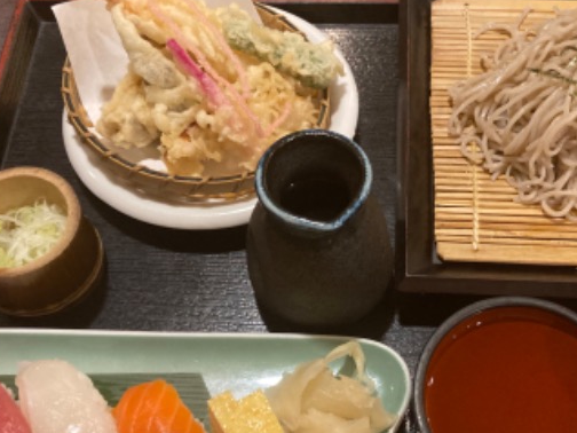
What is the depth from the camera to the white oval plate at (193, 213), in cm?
39.8
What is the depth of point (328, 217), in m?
0.33
